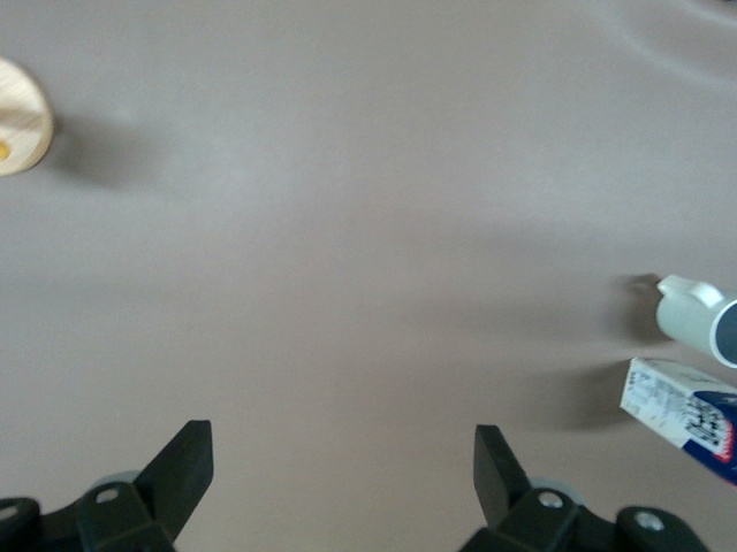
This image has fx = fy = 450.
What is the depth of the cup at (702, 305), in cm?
54.1
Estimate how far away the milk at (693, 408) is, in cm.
52.0
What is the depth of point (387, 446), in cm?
60.6
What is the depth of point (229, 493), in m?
0.612
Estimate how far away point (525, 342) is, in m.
0.585
